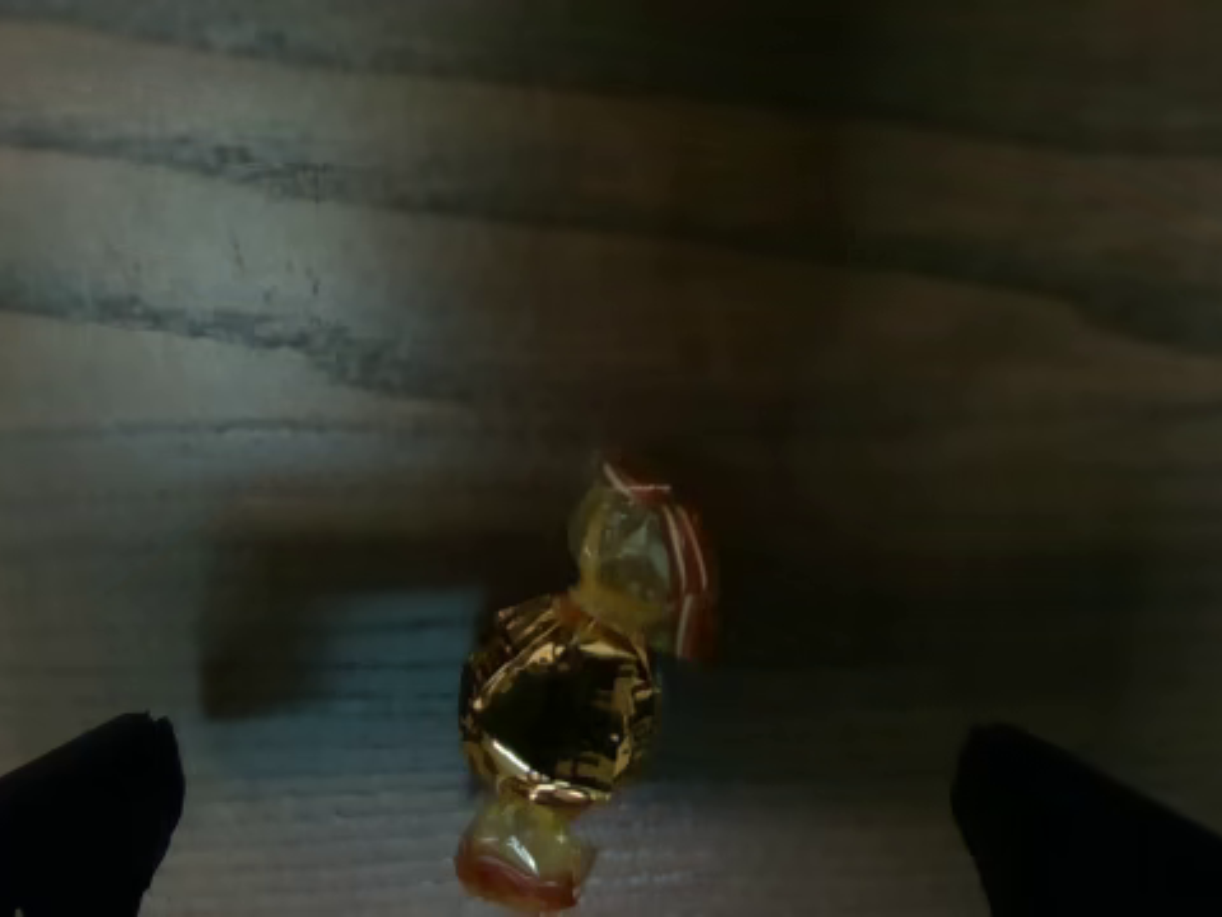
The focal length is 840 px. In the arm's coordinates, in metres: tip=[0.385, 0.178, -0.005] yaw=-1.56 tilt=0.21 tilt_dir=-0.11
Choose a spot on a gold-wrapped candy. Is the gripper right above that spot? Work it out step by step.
Gold-wrapped candy: at (561, 689)
Going straight down, the gripper lands at: (578, 722)
Gap right in the picture ~ -0.002 m
Gap up in the picture ~ 0.008 m
Picture right, in the arm's axes = (cos(yaw), sin(yaw)) = (cos(-1.56), sin(-1.56)) = (0.011, -1.000)
Picture up, in the arm's axes = (-sin(yaw), cos(yaw)) = (1.000, 0.011)
Move = gap right * picture right + gap up * picture up = -0.002 * (0.011, -1.000) + 0.008 * (1.000, 0.011) = (0.008, 0.002) m
Target = tip + move = (0.385, 0.178) + (0.008, 0.002) = (0.393, 0.180) m
Length of the move = sqrt(0.008**2 + 0.002**2) = 0.008 m
Lined up (within 0.02 m)? 0.008 < 0.02, so yes
